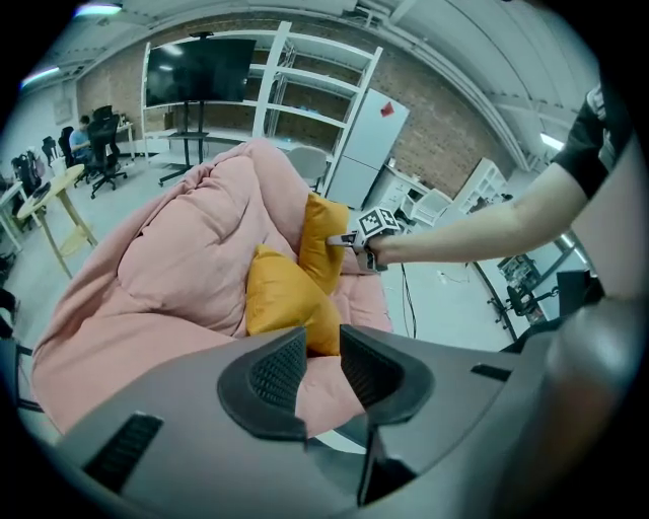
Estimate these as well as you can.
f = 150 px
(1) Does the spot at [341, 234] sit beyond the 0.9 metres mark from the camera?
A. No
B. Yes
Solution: A. No
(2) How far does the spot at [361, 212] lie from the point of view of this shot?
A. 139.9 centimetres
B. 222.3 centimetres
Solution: B. 222.3 centimetres
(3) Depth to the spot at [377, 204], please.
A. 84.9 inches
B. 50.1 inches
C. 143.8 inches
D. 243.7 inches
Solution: A. 84.9 inches
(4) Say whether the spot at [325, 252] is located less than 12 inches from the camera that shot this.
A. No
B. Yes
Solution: A. No
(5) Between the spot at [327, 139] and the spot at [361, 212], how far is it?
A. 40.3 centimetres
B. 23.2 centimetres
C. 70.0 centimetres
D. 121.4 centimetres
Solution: D. 121.4 centimetres
